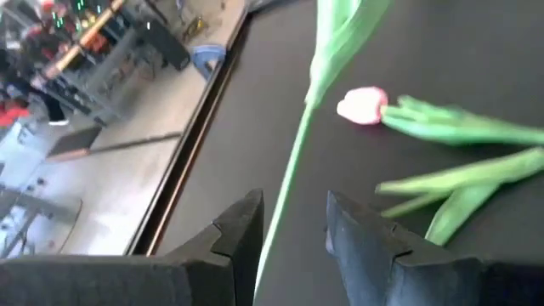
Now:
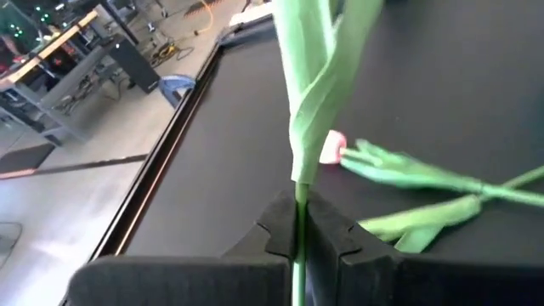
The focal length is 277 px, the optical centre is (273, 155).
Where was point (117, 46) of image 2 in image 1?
[148, 26]
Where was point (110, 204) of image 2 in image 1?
[153, 179]
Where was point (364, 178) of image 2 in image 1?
[408, 136]
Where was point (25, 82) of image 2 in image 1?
[71, 68]
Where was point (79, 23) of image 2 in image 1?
[112, 7]
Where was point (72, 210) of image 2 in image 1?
[122, 185]
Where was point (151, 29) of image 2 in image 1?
[179, 7]
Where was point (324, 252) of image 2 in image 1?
on the gripper
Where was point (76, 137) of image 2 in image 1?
[119, 118]
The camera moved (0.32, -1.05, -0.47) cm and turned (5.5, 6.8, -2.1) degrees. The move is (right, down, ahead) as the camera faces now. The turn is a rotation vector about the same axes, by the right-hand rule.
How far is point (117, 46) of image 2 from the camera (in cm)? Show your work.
In image 1: (148, 26)
Lens distortion: small
Without the rotation = (148, 26) rotated by (-5.5, -6.8, 2.1) degrees = (117, 45)
Parallax in y = 45 - 46 = -1 px, too small to triangulate
Estimated depth ~ 294.6 cm
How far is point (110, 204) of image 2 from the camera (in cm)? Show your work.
In image 1: (153, 179)
Lens distortion: small
Without the rotation = (153, 179) rotated by (-5.5, -6.8, 2.1) degrees = (108, 203)
Parallax in x = 108 - 110 = -2 px, too small to triangulate
Estimated depth ~ 211.4 cm
